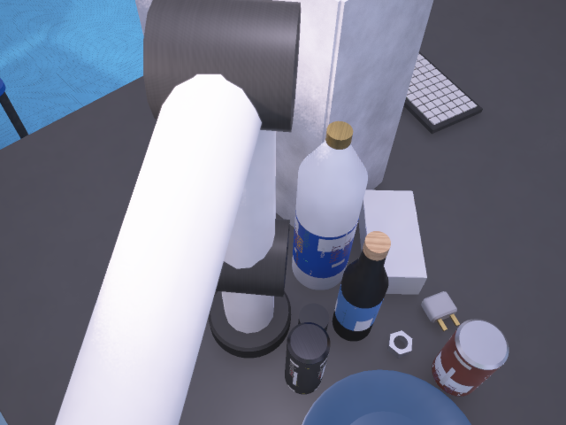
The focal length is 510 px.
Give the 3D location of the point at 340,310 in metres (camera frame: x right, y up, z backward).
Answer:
(0.080, -0.135, -0.701)

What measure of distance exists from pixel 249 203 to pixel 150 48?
17.6 cm

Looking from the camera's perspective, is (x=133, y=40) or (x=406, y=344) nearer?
(x=406, y=344)

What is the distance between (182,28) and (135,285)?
0.170 metres

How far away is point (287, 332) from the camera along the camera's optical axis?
0.753 m

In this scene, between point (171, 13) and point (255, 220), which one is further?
point (255, 220)

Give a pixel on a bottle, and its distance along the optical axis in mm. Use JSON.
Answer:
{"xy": [327, 209], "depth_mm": 625}

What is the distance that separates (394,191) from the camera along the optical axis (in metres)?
0.847

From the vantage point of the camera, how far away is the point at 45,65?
224.9 cm

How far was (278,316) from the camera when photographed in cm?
73.8

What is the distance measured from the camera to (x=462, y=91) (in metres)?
1.060

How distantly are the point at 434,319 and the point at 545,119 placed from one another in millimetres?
544

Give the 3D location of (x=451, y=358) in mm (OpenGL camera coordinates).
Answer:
(216, -187, -651)

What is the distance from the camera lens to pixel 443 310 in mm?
762

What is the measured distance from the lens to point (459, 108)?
1.029 meters

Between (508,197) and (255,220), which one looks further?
(508,197)

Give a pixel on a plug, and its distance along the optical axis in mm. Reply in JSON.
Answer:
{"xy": [439, 309], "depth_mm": 763}

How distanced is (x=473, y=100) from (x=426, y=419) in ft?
2.149

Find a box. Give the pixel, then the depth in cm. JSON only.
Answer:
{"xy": [402, 235], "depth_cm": 79.7}

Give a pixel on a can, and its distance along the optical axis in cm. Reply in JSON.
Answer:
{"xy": [470, 357], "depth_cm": 61.9}

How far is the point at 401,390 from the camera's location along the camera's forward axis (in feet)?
2.301
